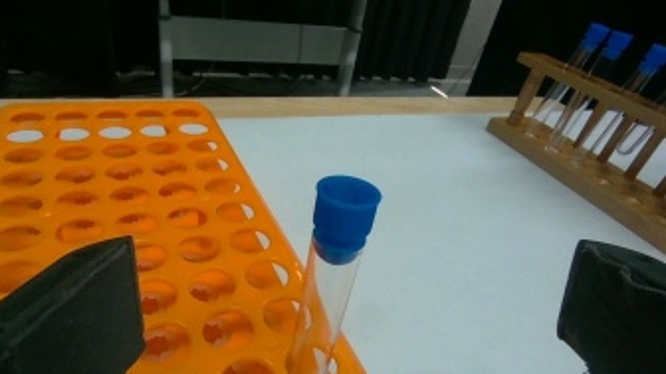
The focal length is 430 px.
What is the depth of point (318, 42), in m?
1.759
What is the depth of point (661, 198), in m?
0.380
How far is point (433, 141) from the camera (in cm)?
43.3
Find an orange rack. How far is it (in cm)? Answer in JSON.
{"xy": [100, 171], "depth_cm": 21.7}
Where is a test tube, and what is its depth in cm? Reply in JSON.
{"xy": [347, 196], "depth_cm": 11.1}
